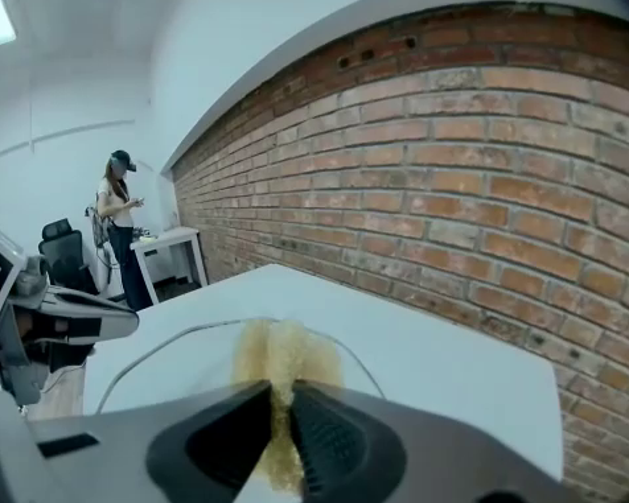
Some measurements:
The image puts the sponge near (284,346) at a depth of 106 mm.
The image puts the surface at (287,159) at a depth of 719 mm.
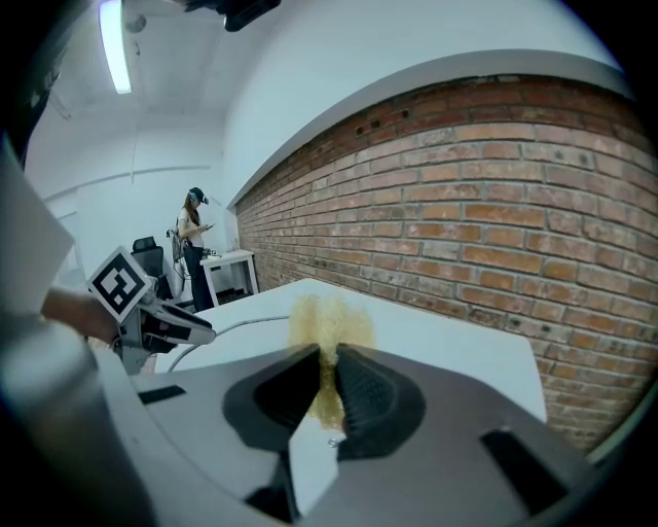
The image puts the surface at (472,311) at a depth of 362 mm.
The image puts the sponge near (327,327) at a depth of 113 mm.
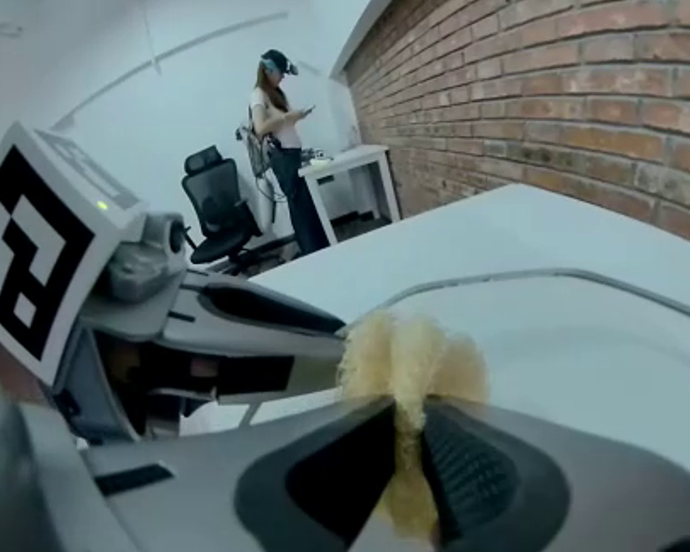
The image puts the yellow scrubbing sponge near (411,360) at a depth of 110 mm.
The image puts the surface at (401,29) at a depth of 832 mm.
